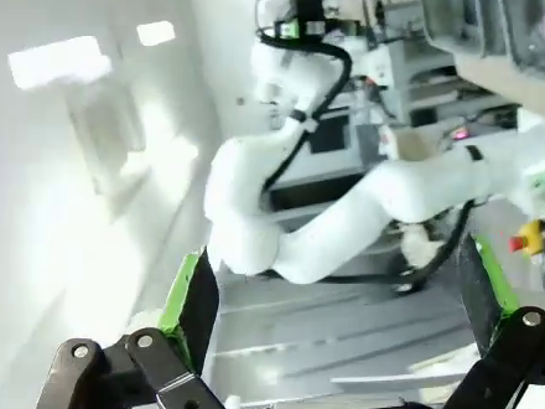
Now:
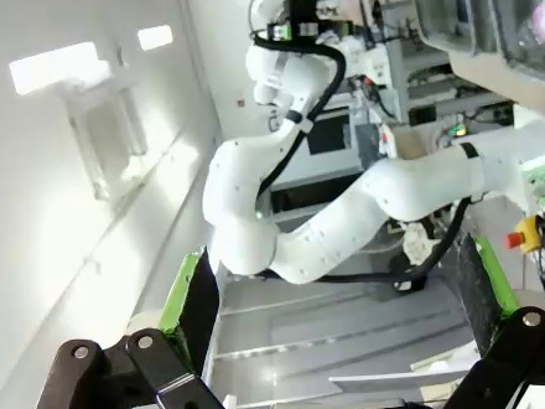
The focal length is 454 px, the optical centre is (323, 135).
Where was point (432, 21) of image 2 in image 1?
[439, 23]
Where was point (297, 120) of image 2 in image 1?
[302, 120]
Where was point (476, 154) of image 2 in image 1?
[480, 157]
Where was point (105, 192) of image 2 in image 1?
[105, 189]
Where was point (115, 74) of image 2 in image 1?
[116, 70]
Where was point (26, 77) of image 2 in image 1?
[26, 70]
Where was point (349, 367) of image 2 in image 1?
[349, 367]
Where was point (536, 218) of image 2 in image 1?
[540, 222]
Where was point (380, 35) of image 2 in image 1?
[383, 36]
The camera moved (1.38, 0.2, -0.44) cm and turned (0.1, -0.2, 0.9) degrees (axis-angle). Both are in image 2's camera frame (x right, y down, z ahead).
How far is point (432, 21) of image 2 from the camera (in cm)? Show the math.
In image 1: (439, 23)
Lens distortion: too large to triangulate
Estimated depth ≈ 91.1 cm
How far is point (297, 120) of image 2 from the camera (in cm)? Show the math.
In image 1: (302, 120)
Lens distortion: small
Without the rotation = (302, 120) rotated by (-0.1, 0.2, -0.9) degrees = (303, 121)
Shift in x = 303 − 297 = 6 px, too small to triangulate
Estimated depth ≈ 99.3 cm
